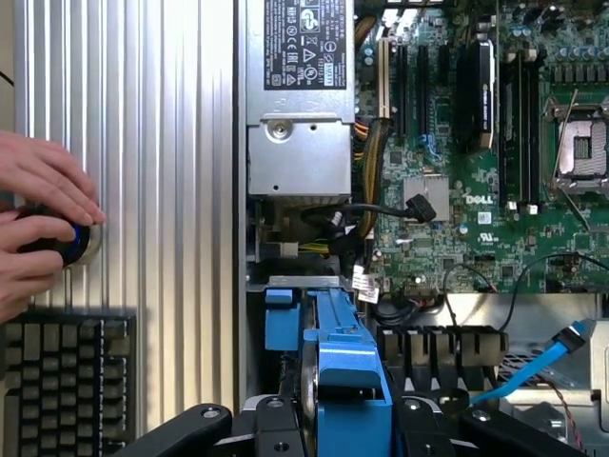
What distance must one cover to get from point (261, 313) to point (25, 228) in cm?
22.4

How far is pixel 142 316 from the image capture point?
40.4 cm

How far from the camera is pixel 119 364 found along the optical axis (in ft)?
1.220

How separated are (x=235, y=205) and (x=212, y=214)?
0.186 m

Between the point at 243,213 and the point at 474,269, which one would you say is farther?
the point at 474,269

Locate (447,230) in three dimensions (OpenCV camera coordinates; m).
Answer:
(0.144, -0.002, 0.374)

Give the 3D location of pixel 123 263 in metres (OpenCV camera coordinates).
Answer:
(-0.196, 0.033, 0.405)

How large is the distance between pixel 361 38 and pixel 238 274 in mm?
224

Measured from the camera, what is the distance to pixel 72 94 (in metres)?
0.408

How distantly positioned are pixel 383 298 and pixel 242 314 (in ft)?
0.649

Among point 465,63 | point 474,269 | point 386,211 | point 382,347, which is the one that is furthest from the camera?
point 474,269

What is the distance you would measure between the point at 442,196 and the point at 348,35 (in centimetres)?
19.6

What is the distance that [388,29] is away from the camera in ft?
1.226

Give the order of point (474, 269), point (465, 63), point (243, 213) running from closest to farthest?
point (243, 213), point (465, 63), point (474, 269)

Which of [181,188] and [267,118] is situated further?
[181,188]

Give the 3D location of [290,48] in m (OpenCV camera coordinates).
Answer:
(-0.008, -0.113, 0.228)

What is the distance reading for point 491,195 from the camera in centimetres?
37.3

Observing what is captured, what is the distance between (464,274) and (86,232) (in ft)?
1.273

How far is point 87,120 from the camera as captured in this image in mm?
408

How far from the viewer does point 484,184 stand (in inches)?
14.69

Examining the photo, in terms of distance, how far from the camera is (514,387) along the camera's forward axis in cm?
25.0

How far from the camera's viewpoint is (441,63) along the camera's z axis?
37.1cm

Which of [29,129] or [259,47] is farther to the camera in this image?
[29,129]
